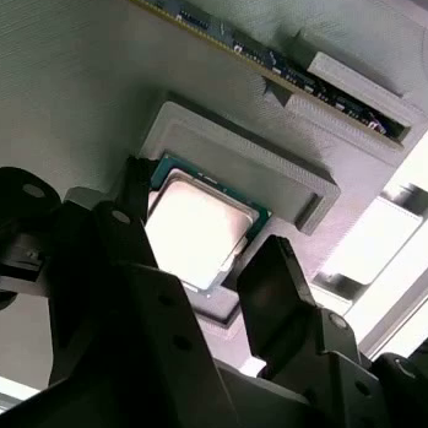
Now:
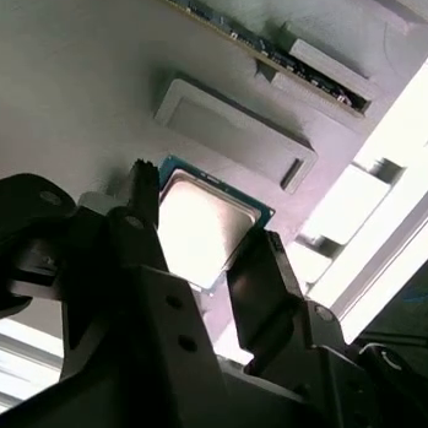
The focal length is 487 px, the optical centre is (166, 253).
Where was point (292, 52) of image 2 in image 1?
[311, 68]
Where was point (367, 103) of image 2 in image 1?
[405, 130]
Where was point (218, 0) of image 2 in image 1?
[218, 4]
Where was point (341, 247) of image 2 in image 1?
[364, 287]
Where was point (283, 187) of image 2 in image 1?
[299, 225]
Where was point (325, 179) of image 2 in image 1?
[347, 214]
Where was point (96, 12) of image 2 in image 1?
[68, 21]
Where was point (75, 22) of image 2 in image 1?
[44, 33]
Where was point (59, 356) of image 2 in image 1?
hidden
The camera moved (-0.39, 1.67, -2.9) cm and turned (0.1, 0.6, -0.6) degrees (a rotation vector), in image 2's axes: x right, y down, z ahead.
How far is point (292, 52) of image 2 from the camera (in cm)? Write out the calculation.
Match in image 1: (311, 68)
Lens distortion: small
With the camera's turn undone = (311, 68) rotated by (-0.1, -0.6, 0.6) degrees = (307, 71)
Shift in y = 71 - 52 = 19 px
Pixels from centre = 71 - 253 = -182 px
Depth = (focal length · move down - pixels from centre · move ahead) / shift = (487 · 1.67 - (-182) · (-2.9)) / 19 = (813.29 - 527.8) / 19 = 285.49 / 19 = 15.0 cm
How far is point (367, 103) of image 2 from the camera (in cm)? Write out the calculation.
Match in image 1: (405, 130)
Lens distortion: small
With the camera's turn undone = (405, 130) rotated by (-0.1, -0.6, 0.6) degrees = (400, 134)
Shift in x = 400 - 367 = 33 px
Pixels from centre = 400 - 166 = 234 px
Depth = (focal length · move right - pixels from centre · move ahead) / shift = (487 · (-0.39) - 234 · (-2.9)) / 33 = (-189.93 - (-678.6)) / 33 = 488.67 / 33 = 14.8 cm
